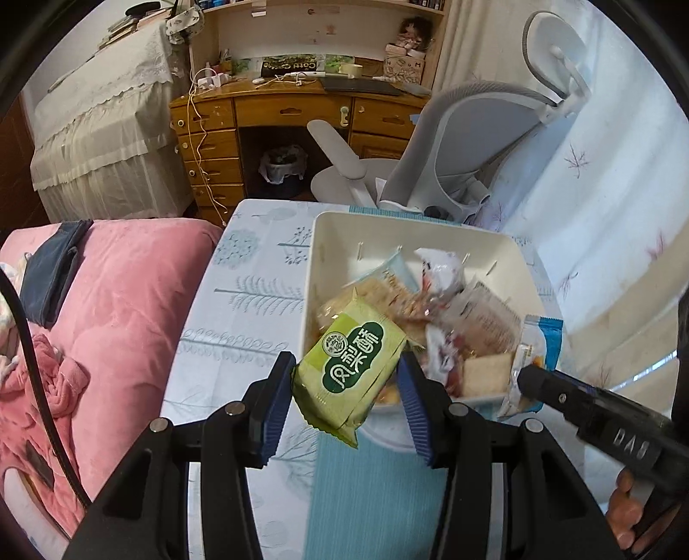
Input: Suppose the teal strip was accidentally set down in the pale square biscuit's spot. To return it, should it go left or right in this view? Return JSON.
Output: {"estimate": "left"}
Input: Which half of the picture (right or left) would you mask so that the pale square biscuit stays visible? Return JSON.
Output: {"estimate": "left"}
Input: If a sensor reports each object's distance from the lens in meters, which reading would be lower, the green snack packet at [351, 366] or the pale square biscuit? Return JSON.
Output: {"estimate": "the green snack packet"}
